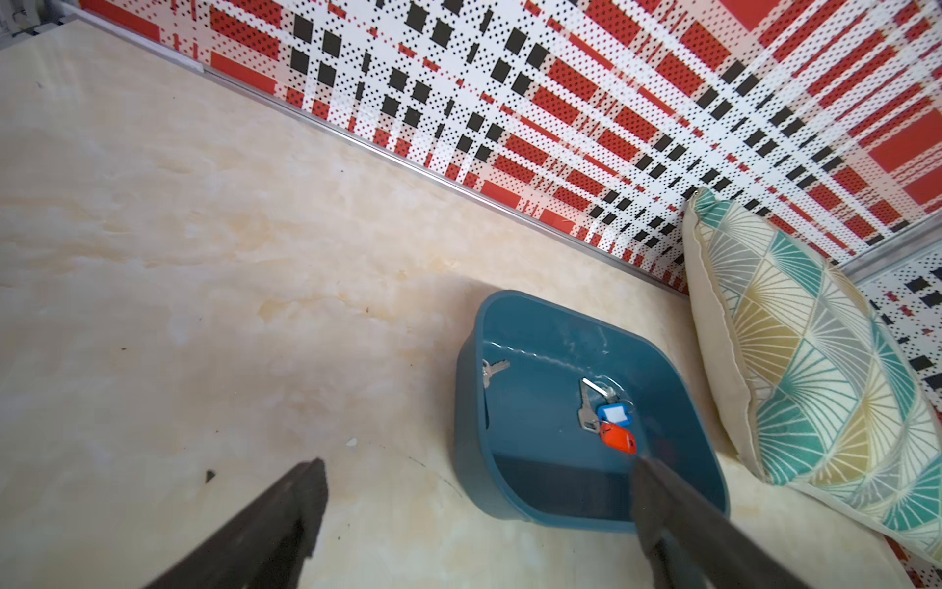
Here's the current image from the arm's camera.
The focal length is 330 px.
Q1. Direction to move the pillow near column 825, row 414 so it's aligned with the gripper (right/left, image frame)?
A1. left

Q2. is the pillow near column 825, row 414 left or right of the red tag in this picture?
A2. right

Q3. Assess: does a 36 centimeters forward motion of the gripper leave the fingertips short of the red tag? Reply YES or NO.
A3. NO.

